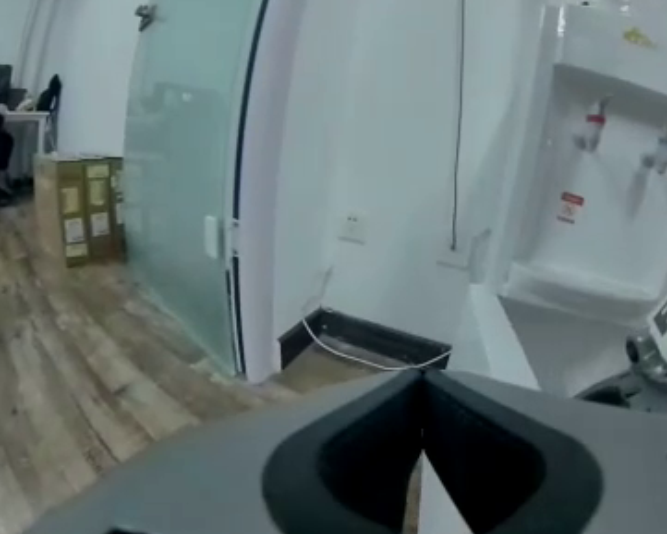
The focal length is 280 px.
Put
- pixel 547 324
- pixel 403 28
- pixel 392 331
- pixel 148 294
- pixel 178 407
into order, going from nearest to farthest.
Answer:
pixel 547 324 → pixel 403 28 → pixel 178 407 → pixel 392 331 → pixel 148 294

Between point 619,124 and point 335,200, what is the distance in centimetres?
66.0

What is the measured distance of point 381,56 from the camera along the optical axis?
574 millimetres

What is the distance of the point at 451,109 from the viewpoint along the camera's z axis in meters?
0.54

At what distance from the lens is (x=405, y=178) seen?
0.64 m

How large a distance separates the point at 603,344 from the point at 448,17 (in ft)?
2.52

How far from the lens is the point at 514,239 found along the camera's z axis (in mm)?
333

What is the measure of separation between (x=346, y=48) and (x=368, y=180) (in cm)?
34.5

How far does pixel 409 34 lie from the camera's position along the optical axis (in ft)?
1.72

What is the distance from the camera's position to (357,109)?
2.130ft

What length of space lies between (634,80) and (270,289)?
0.78 metres

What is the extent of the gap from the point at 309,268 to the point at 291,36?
557 mm

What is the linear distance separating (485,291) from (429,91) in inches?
19.04

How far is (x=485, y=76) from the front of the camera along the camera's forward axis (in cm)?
47.3

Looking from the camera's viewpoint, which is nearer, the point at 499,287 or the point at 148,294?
the point at 499,287

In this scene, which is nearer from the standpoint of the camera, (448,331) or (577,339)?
(577,339)

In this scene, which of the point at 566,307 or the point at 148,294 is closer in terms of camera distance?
the point at 566,307

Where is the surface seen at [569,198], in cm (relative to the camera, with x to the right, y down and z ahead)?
(33.1, -9.3, 29.5)

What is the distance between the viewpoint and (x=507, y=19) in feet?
1.31

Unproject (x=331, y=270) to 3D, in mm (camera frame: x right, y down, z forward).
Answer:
(-6, 11, 842)

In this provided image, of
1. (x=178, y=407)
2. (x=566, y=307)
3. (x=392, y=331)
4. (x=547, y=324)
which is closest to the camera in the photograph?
(x=566, y=307)

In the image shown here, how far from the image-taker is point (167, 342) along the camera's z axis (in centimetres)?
81.8

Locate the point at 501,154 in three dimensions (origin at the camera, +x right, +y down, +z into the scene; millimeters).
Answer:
(366, -251, 511)
